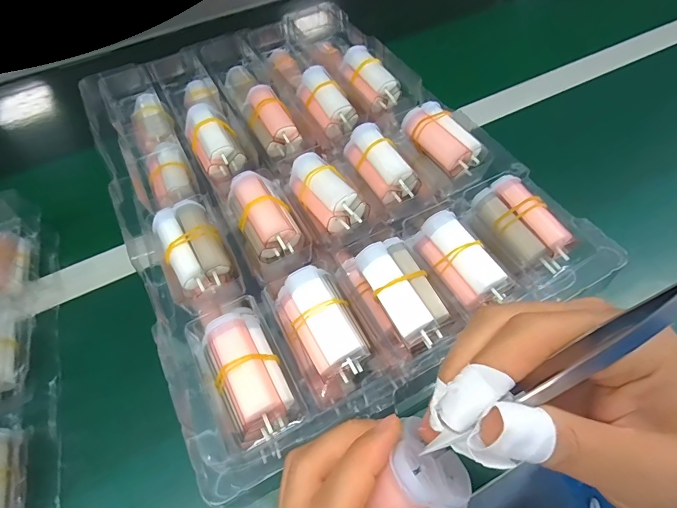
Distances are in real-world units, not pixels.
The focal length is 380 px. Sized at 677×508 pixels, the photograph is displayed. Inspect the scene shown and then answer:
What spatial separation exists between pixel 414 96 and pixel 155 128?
261mm

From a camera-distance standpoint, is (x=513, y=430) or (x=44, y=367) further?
(x=44, y=367)

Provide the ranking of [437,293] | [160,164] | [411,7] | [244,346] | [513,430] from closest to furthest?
[513,430] → [244,346] → [437,293] → [160,164] → [411,7]

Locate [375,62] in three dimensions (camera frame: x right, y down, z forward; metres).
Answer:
(0.033, -0.171, 0.348)

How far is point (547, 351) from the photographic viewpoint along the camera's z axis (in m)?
0.129

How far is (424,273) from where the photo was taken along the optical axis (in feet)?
0.783

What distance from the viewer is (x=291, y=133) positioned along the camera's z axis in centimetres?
31.7

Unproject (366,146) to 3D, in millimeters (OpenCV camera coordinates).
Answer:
(22, -84, 299)

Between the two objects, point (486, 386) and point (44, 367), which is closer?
point (486, 386)

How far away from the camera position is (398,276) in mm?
233

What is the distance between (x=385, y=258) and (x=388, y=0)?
1.888m

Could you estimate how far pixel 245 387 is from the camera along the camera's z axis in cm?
20.0

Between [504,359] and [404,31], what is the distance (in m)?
2.026

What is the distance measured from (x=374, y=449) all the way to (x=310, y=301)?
0.100m

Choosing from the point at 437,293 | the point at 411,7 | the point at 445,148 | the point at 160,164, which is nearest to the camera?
the point at 437,293

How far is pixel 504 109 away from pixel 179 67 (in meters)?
0.977

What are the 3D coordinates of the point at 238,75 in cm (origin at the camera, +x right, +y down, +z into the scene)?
(-11.1, -19.7, 42.3)

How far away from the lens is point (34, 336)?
31.7cm

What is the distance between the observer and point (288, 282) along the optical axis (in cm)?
23.4

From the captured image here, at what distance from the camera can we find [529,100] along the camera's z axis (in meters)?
1.045

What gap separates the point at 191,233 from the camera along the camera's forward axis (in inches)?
9.97

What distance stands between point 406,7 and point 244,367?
1940 mm
